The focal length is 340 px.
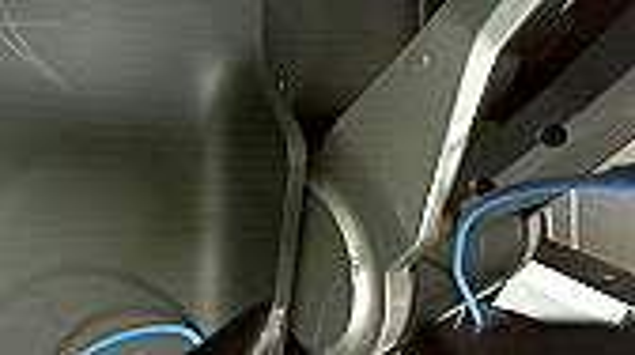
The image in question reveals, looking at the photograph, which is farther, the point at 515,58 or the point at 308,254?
the point at 308,254

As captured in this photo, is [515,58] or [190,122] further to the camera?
[190,122]

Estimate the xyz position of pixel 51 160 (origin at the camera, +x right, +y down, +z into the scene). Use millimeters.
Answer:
(-115, -12, 148)

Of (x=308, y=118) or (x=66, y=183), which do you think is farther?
(x=308, y=118)

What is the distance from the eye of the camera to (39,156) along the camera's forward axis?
0.478ft

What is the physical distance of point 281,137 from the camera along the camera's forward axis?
173mm

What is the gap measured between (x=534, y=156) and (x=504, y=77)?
0.124 ft

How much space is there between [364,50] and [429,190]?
175mm

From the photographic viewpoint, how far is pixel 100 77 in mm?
153

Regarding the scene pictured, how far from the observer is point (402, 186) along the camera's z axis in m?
0.149

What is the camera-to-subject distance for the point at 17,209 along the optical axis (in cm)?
14.4

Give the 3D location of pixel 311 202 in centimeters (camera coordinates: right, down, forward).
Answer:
(-0.1, 0.8, 18.1)

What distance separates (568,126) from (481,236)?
3.71 inches

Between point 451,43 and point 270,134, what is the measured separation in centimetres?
9.3

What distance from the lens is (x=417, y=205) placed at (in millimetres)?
144

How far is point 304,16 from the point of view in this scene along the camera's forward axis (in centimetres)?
23.9

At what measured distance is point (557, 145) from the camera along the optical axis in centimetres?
12.2
